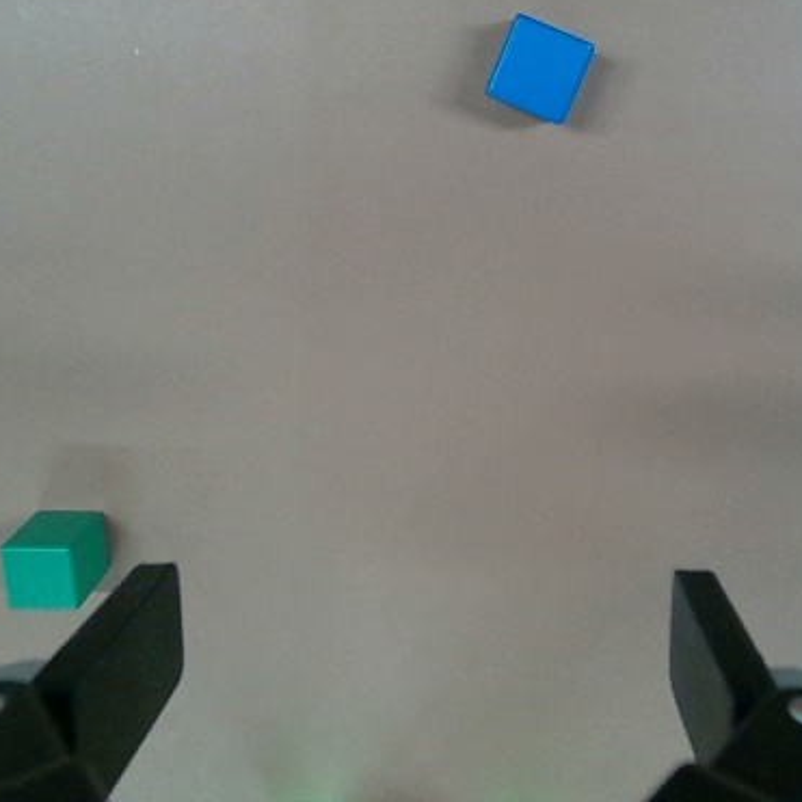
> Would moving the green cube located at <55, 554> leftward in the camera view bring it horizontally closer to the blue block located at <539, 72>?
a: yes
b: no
b
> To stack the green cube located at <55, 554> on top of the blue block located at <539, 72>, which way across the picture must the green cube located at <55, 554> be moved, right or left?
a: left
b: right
b
